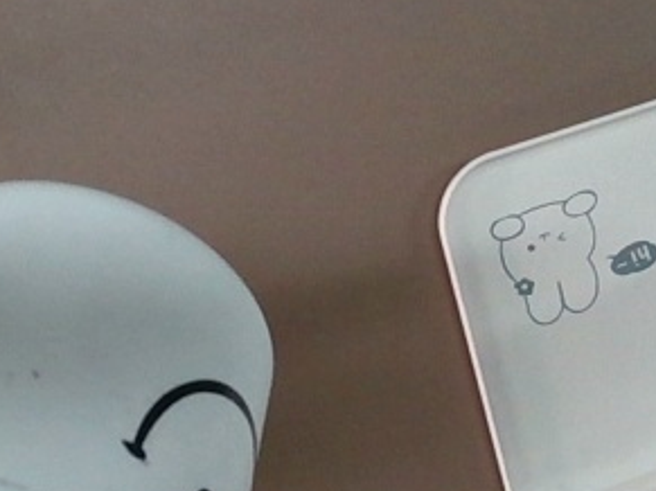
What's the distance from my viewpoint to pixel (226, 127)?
42.9 cm
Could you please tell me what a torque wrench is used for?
A torque wrench is used to tighten a bolt or nut to a specific torque.
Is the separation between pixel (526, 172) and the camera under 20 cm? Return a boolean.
false
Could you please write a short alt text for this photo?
A rounded white object with a black curved line and a pale, pink-edged item with a cartoon drawing rest on a brown surface.
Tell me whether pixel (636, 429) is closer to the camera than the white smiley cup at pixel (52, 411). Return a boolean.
false
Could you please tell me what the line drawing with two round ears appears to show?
It appears to show a cute cartoon bear.
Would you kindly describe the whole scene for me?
A plain brown surface fills most of the view. On the left is part of a smooth white rounded object marked with a black curve, and on the right is part of a pale item with rounded corners and a pinkish rim. The item on the right carries a simple line drawing of a bear-like character beside a small dark speech bubble.
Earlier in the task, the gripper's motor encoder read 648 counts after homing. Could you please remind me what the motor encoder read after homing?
648 counts
